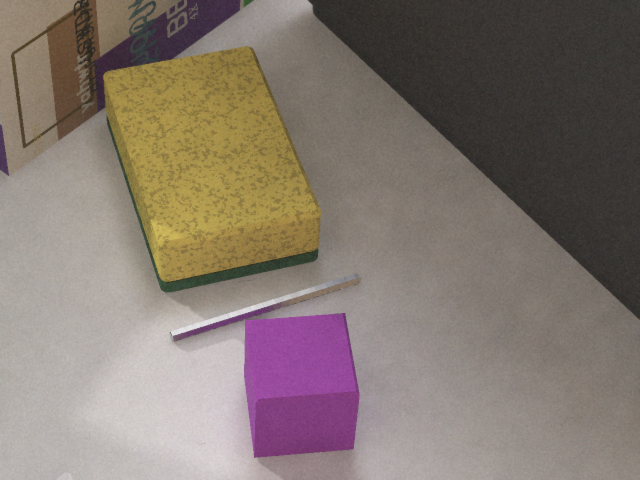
Work out how far the cube at (x=300, y=385) is from the camera's viewpoint.
0.590 m
Find the depth of the spot at pixel (x=148, y=269).
0.669 m
Of the spot at pixel (x=634, y=140) and the spot at pixel (x=131, y=155), which sits deeper in the scene?
the spot at pixel (x=131, y=155)
what depth is the sponge at (x=211, y=169) at
0.665 m
Check if the spot at pixel (x=622, y=138) is closer to camera than the spot at pixel (x=202, y=96). True or false?
true
From this vantage point, how far off is the spot at pixel (x=489, y=374)?
0.643 m
